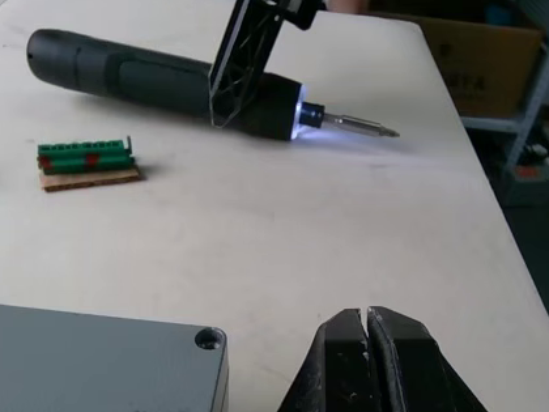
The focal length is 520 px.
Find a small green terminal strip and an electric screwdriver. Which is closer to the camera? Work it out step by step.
Small green terminal strip: pixel (90, 154), depth ≈ 27.8 cm
Electric screwdriver: pixel (73, 62), depth ≈ 31.2 cm
Comparison: 27.8 < 31.2
Answer: small green terminal strip
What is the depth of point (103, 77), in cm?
31.2
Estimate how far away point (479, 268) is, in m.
0.264
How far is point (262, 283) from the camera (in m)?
0.242
